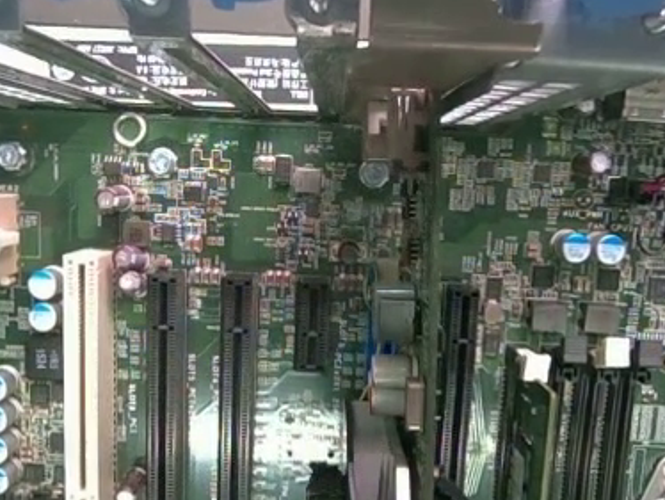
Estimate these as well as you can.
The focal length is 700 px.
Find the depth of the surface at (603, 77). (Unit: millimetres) 93mm
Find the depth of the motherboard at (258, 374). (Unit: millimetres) 201mm
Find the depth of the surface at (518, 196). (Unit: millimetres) 196mm
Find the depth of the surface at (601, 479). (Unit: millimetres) 200mm
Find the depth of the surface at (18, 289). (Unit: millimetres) 199mm
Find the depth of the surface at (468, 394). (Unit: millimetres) 196mm
